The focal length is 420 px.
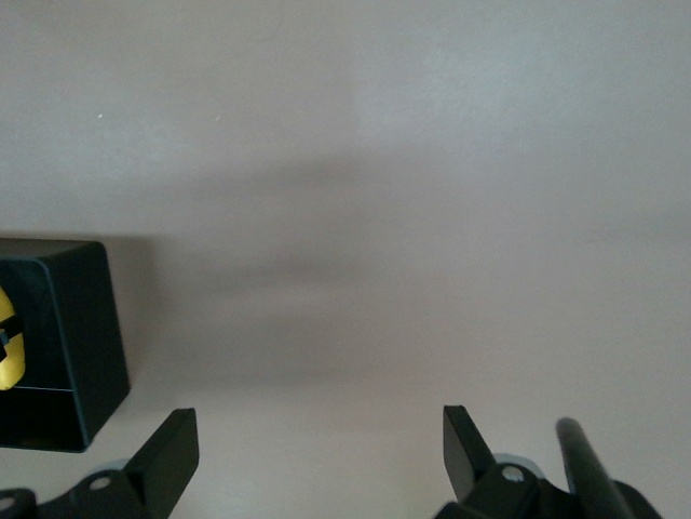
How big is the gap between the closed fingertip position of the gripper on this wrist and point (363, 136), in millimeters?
343

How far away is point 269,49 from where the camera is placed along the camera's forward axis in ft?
1.41

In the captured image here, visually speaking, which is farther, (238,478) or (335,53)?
(238,478)

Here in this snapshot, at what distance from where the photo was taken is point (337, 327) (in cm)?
51.9

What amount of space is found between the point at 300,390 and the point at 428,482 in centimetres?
22.1

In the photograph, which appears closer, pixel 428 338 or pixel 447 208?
pixel 447 208

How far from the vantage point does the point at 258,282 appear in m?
0.51

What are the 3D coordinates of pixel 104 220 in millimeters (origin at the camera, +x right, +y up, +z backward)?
(-301, 51, -512)

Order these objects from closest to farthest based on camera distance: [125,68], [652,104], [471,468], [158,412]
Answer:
[471,468] < [652,104] < [125,68] < [158,412]

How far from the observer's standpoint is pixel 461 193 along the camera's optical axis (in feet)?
1.48

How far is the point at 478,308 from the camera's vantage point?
49.0cm

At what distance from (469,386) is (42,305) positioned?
0.55 metres

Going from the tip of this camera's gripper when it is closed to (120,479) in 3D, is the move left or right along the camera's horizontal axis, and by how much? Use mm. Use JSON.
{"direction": "left", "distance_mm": 47}

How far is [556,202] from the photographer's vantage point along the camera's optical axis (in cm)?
44.3

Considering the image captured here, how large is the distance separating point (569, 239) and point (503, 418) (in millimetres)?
242

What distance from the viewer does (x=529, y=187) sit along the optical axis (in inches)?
17.40

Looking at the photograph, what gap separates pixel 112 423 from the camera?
610mm

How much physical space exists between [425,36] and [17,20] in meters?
0.44

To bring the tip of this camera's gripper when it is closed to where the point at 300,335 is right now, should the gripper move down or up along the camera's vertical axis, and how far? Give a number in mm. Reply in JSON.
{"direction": "down", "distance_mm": 34}

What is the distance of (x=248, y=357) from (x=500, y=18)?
1.566 ft

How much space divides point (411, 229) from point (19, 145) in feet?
1.55

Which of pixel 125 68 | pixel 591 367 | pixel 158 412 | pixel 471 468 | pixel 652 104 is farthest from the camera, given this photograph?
pixel 158 412

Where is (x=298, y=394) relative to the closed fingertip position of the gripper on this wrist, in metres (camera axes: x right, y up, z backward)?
(-0.056, -0.117, -0.393)

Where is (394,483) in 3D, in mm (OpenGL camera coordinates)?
(65, -312, -583)

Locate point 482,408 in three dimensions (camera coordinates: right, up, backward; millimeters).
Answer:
(170, -187, -530)

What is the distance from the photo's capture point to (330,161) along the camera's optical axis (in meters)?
0.46

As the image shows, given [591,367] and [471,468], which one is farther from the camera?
[591,367]
